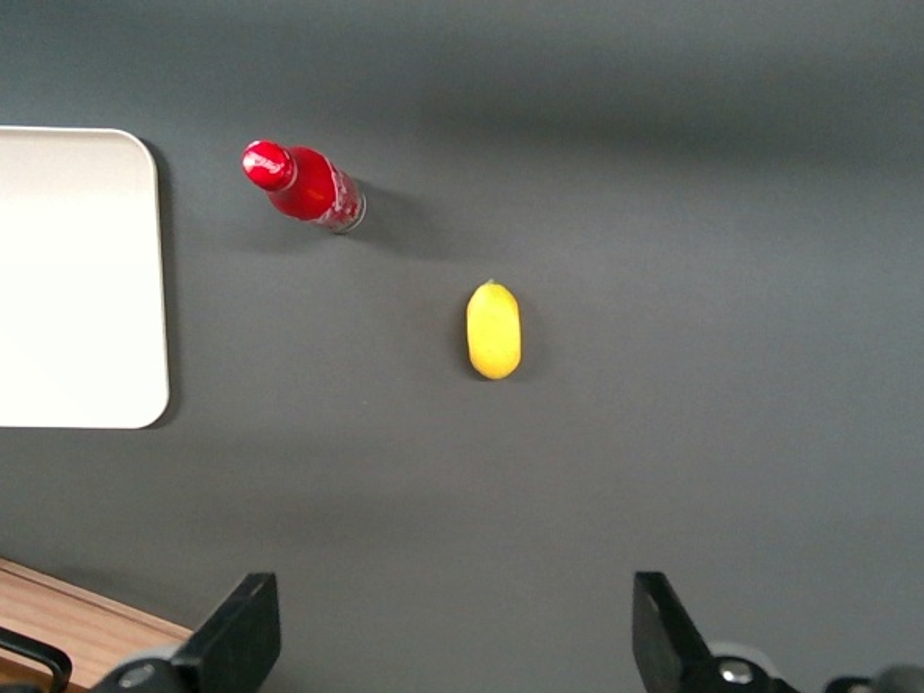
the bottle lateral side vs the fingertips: Left.
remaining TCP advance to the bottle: 27.0 centimetres.
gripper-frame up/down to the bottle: Up: 14.7 centimetres.
